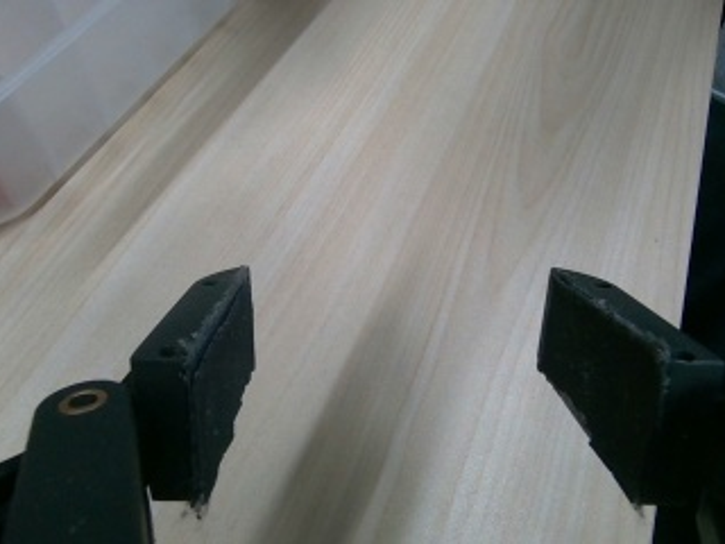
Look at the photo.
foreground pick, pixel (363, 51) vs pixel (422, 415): Pixel (422, 415)
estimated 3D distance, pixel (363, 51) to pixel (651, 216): 140 millimetres
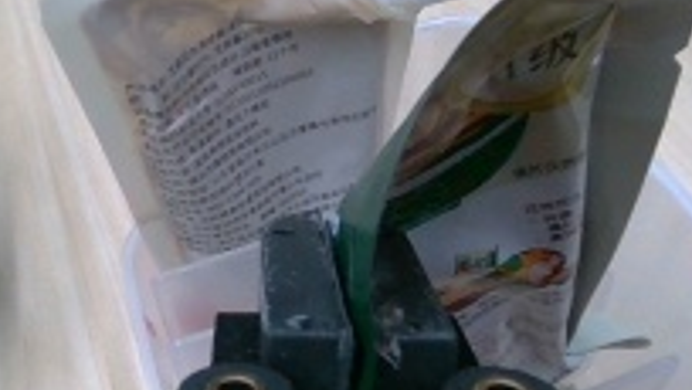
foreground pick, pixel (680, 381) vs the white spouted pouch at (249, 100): The white spouted pouch at (249, 100)
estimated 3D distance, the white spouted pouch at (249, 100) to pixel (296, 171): 31 millimetres
